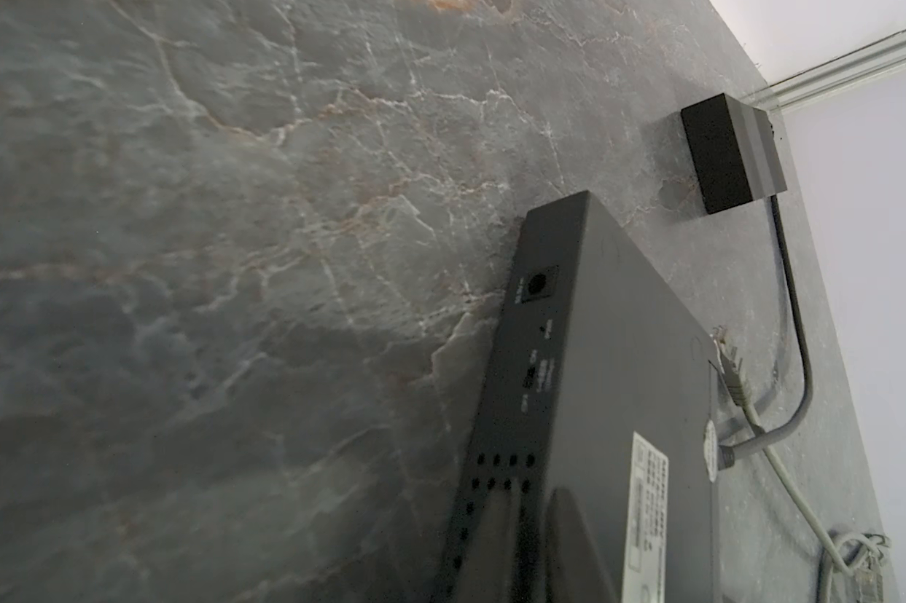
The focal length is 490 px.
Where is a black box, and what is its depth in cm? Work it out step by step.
Pixel: (727, 128)
Endpoints: (719, 94), (748, 201)
Size in the image = √((748 - 719)² + (201 - 94)²) = 111 px
Real size ≈ 6.4 cm
Distance = focal length · real size / size in the image = 490 · 6.4 / 111 = 28.3 cm
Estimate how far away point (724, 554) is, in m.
0.22
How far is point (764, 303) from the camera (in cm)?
37.7
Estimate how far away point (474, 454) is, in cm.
11.8
